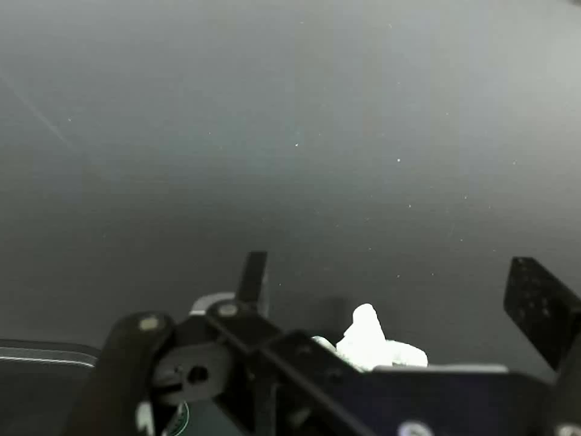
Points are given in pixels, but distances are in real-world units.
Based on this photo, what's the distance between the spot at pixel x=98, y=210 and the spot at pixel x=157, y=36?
Just about 0.198 m.
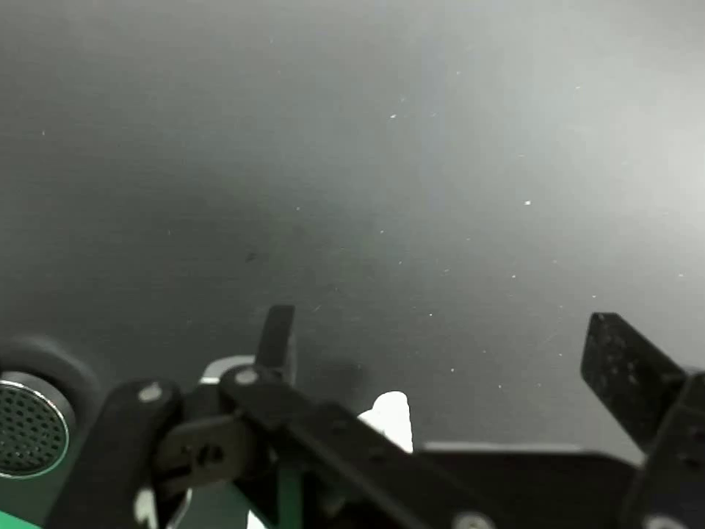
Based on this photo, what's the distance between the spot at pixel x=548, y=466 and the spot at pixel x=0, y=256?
Just about 0.423 m.
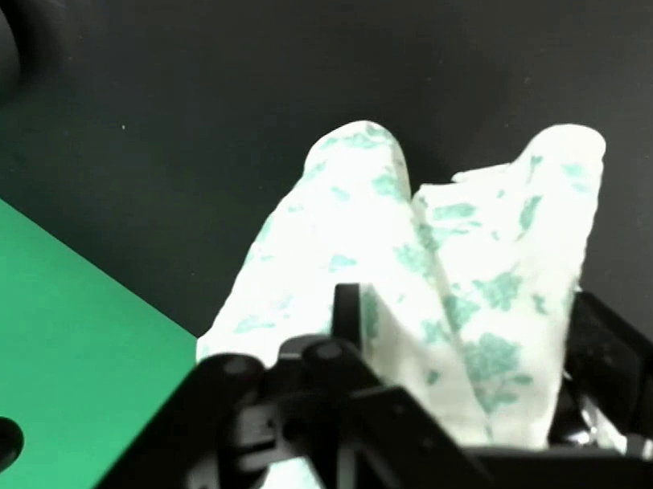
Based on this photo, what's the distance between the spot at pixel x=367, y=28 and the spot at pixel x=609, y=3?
Just about 0.091 m.
